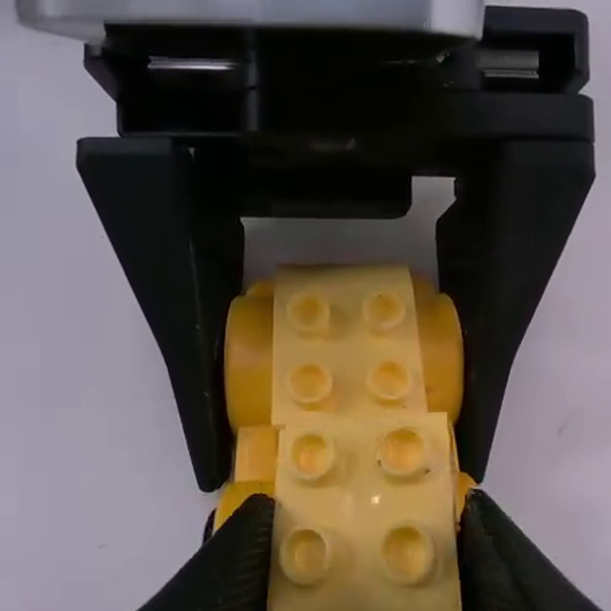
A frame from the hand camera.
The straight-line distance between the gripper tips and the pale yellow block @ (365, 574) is 1.4 centimeters.
